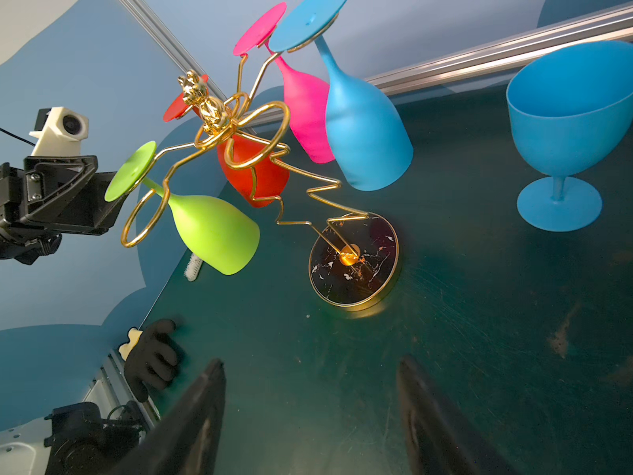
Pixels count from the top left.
[request] depth of pixel x=606, y=108
A: 0.197 m B: 0.111 m
[reply] A
[request] Which sits further from the lens, pixel x=12, y=354 or pixel x=559, y=271?
A: pixel x=559, y=271 B: pixel x=12, y=354
[reply] B
[request] Would you say pixel x=402, y=236 or pixel x=389, y=341 is farther from the camera?
A: pixel x=402, y=236 B: pixel x=389, y=341
[reply] A
[request] Compute the depth of pixel x=76, y=153 in camera coordinates.
A: 0.304 m B: 0.159 m
[reply] A
[request] Is pixel x=438, y=247 more than 0.23 m from where the picture was taken?
A: No B: Yes
[reply] B
